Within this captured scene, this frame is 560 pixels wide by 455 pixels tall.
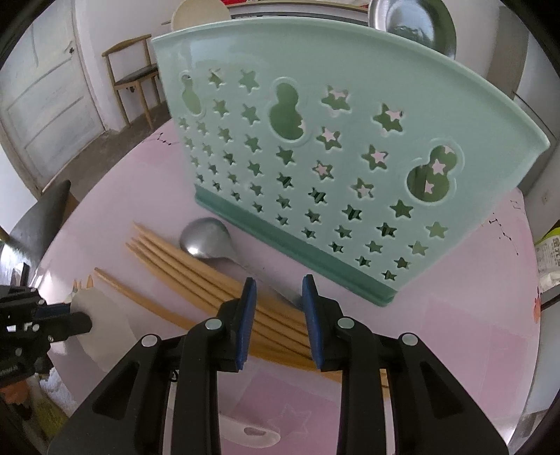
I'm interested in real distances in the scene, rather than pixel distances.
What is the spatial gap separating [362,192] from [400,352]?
2.70 inches

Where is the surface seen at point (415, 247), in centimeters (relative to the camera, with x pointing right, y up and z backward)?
(6.9, -0.8, -9.2)

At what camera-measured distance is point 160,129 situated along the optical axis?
270 millimetres

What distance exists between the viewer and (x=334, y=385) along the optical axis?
0.108 meters

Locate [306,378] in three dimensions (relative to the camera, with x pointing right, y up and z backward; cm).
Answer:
(1.8, -9.2, -11.1)

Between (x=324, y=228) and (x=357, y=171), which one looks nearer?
(x=357, y=171)

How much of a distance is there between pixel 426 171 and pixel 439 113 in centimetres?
2.4

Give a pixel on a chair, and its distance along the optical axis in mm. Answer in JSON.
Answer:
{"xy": [129, 77], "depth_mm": 922}

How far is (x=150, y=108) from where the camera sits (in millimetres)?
1356

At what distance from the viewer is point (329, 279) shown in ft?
0.491

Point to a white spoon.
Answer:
(199, 13)

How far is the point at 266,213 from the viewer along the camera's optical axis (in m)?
0.143

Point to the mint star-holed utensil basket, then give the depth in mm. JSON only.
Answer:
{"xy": [315, 139], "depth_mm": 83}

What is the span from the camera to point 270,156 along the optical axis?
0.104 m

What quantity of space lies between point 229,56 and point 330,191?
78mm

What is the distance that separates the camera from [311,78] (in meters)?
0.061

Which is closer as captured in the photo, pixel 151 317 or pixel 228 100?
pixel 228 100

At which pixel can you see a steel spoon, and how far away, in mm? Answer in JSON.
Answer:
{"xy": [209, 241], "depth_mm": 161}

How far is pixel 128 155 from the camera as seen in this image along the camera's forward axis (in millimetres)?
238

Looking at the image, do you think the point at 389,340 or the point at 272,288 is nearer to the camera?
the point at 389,340

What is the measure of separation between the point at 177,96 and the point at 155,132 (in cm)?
22.5
